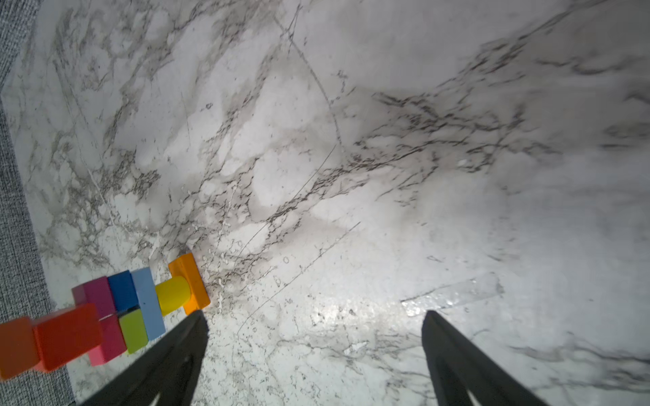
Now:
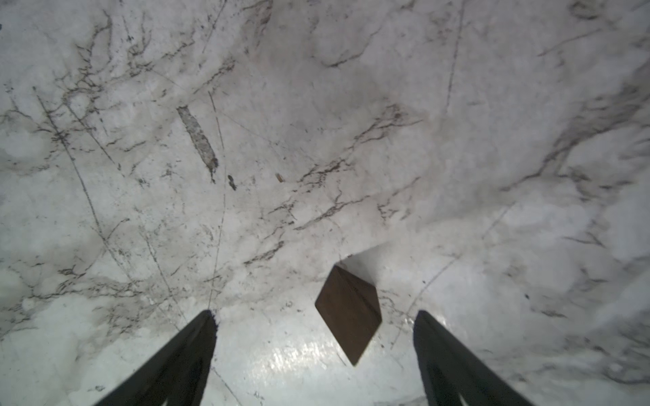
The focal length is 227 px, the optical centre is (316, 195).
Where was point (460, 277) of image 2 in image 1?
out of view
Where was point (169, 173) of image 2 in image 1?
out of view
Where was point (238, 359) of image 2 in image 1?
[327, 35]
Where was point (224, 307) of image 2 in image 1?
out of view
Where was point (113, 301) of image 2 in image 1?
[227, 11]
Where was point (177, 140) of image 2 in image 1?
out of view
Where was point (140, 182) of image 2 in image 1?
out of view
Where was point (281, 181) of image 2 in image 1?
out of view
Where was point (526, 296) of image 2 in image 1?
out of view
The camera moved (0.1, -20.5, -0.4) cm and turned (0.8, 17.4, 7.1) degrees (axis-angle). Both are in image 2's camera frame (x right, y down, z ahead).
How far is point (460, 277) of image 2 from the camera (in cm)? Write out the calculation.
In image 1: out of view, so can't triangulate
Depth ≈ 12.6 cm
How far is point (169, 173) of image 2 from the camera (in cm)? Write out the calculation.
In image 1: out of view, so can't triangulate
Depth ≈ 14.5 cm
